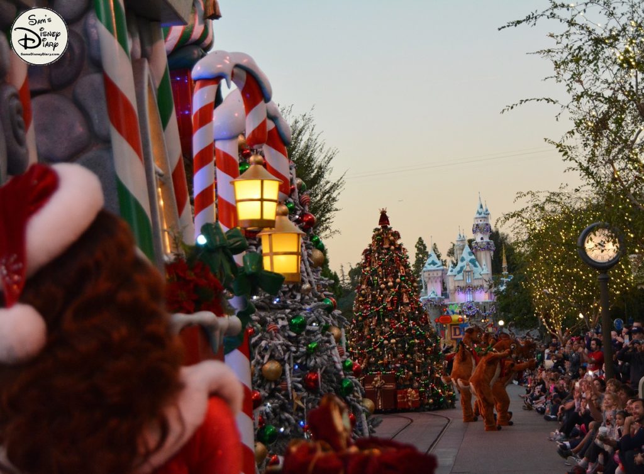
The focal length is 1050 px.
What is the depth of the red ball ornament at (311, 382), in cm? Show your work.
Opposite edges: (311, 371), (311, 391)
Real size ≈ 20.5 cm
Size in pixels = 391 - 371 = 20 px
Distance from the camera = focal length · real size / size in pixels = 1050 · 20.5 / 20 = 1076.2 cm
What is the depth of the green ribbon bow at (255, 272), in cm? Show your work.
Opposite edges: (233, 278), (284, 278)
Real size ≈ 34.2 cm
Size in pixels = 284 - 233 = 51 px
Distance from the camera = focal length · real size / size in pixels = 1050 · 34.2 / 51 = 704.1 cm
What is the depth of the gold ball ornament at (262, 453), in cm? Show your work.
Opposite edges: (260, 441), (261, 463)
Real size ≈ 18.9 cm
Size in pixels = √((261 - 260)² + (463 - 441)²) = 22 px
Distance from the camera = focal length · real size / size in pixels = 1050 · 18.9 / 22 = 902.0 cm
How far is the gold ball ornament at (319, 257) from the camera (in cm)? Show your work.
Opposite edges: (317, 249), (317, 267)
Real size ≈ 19.3 cm
Size in pixels = 267 - 249 = 18 px
Distance from the camera = focal length · real size / size in pixels = 1050 · 19.3 / 18 = 1125.8 cm
